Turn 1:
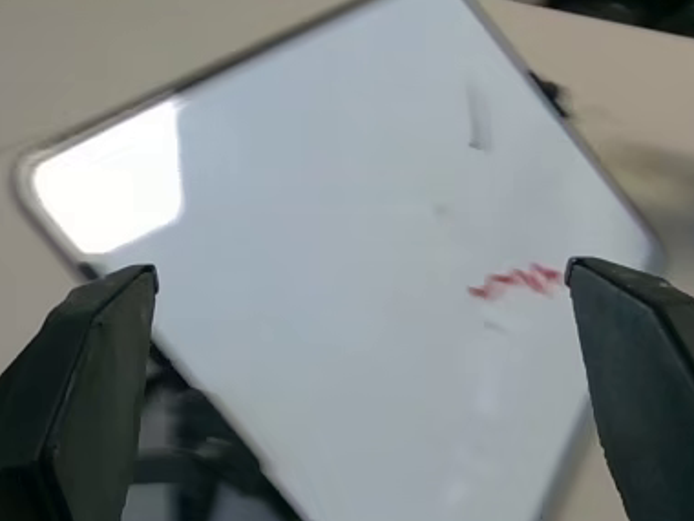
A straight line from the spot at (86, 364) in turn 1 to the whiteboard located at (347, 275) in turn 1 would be 17.1 cm long.
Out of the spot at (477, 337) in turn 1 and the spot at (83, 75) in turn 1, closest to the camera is the spot at (477, 337) in turn 1.
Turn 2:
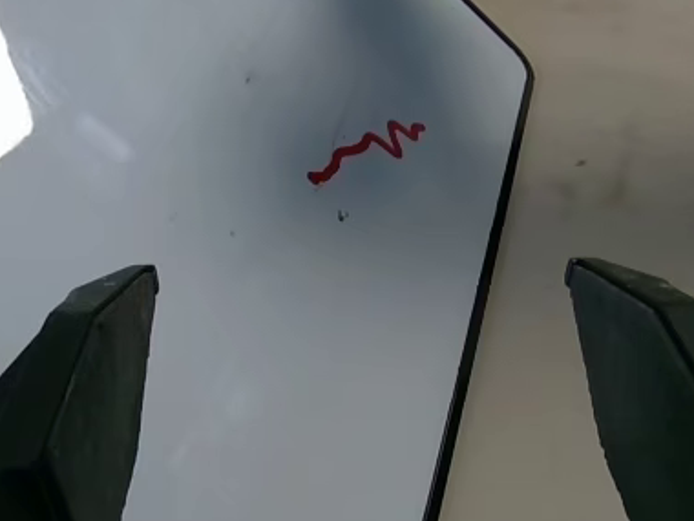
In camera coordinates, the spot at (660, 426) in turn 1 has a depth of 9.1 cm.
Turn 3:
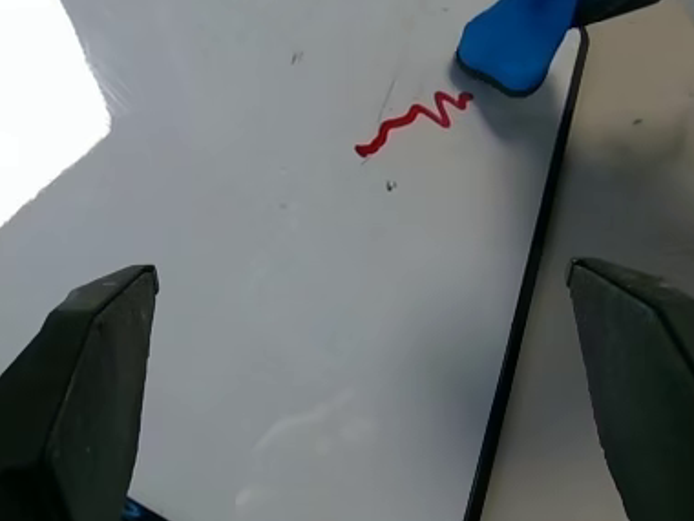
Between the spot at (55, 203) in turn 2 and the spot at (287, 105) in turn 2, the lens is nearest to the spot at (55, 203) in turn 2.
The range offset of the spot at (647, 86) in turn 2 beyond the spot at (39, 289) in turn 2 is 18.7 cm.
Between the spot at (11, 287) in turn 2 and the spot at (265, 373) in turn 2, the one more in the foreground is the spot at (11, 287) in turn 2.
